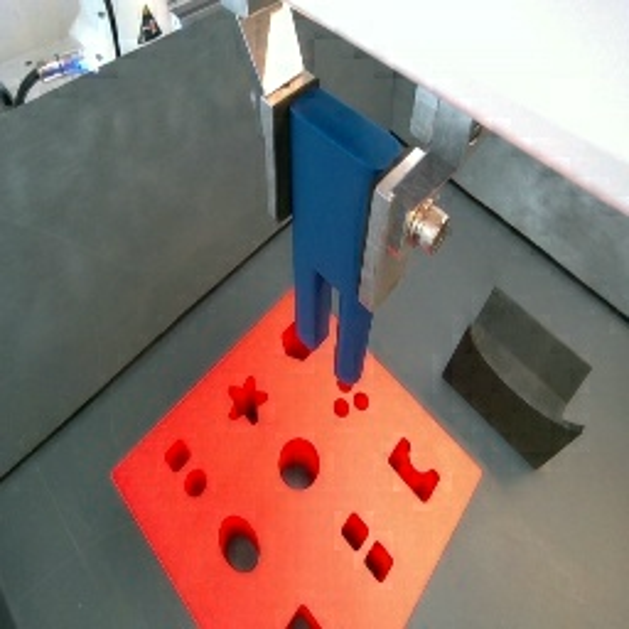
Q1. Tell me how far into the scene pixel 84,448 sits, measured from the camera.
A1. Around 38 cm

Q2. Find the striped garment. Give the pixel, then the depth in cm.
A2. No striped garment in view

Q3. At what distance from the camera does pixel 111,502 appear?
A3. Around 36 cm

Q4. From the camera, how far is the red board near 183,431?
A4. Around 34 cm

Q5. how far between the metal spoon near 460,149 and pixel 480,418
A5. Not visible

